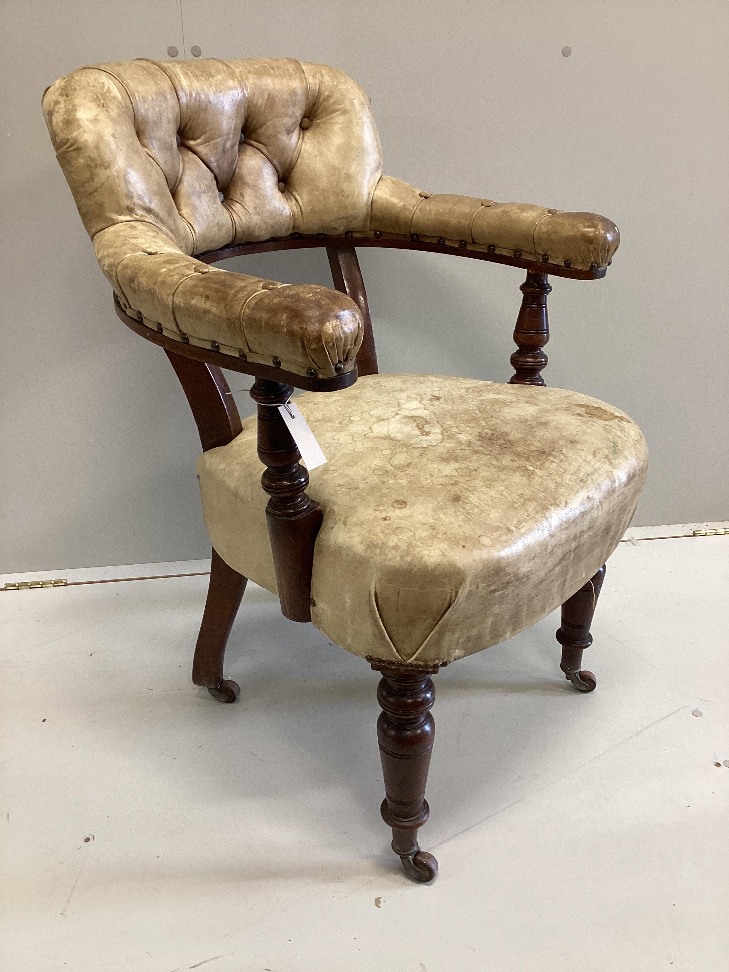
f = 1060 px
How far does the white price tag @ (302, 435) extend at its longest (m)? Around 0.08 m
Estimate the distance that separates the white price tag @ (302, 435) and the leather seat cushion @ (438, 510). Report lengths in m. Around 0.18 m
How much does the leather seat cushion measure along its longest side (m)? Around 0.54 m
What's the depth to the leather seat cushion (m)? Around 1.25 m
